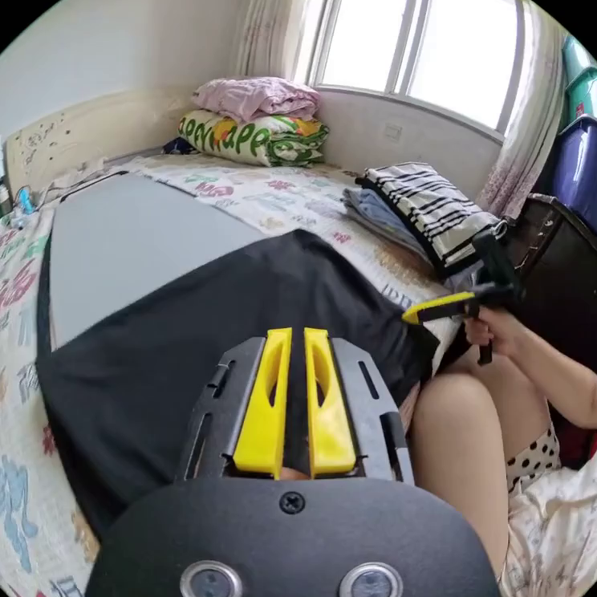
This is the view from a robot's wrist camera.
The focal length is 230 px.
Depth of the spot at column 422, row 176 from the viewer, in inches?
The depth is 28.8 inches.
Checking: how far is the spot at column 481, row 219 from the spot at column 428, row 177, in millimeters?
I'd say 264 millimeters.
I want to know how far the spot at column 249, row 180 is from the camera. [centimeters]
The depth is 107.3 centimeters.
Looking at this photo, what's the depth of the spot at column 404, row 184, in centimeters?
Depth: 70.1 centimeters.
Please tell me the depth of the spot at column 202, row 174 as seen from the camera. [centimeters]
Its depth is about 112.2 centimeters.
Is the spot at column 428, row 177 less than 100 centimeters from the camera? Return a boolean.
true
